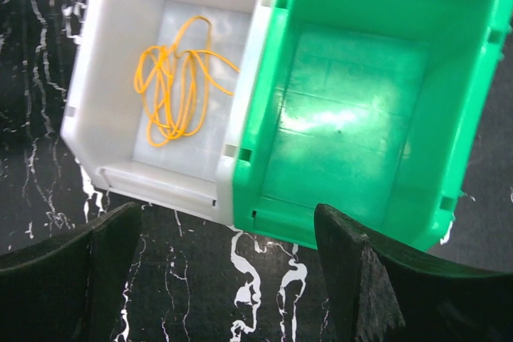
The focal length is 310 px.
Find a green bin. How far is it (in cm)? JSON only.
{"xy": [338, 107], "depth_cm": 24.5}
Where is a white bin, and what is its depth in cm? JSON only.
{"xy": [92, 107], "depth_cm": 21.3}
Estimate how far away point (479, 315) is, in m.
0.05
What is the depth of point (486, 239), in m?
0.23
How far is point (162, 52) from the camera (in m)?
0.26
